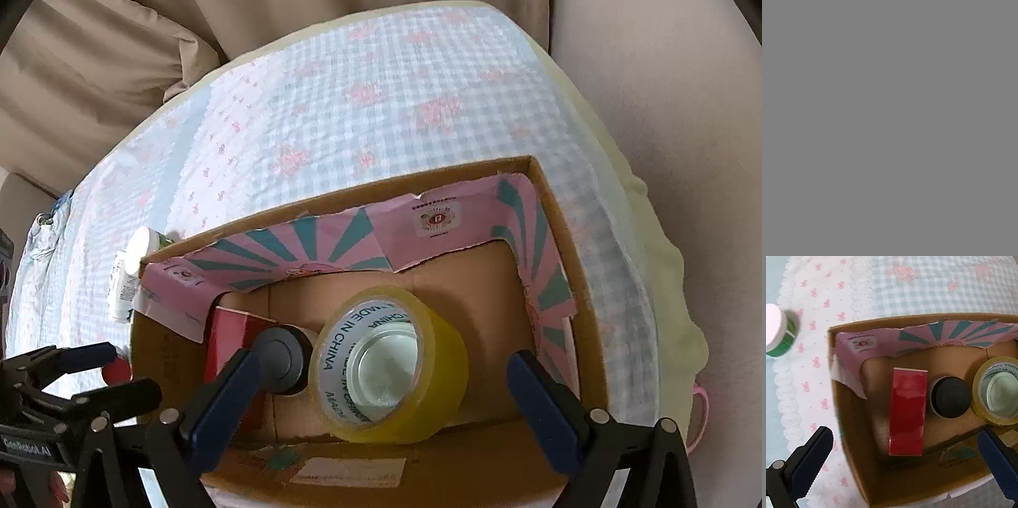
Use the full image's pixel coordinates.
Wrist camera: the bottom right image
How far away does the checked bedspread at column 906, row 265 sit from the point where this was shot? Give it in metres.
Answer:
0.247
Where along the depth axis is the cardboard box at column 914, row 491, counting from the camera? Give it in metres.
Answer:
0.132
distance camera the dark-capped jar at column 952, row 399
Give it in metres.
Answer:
0.178
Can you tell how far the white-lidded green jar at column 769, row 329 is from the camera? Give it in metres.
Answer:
0.181
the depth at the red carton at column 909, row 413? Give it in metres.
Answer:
0.183
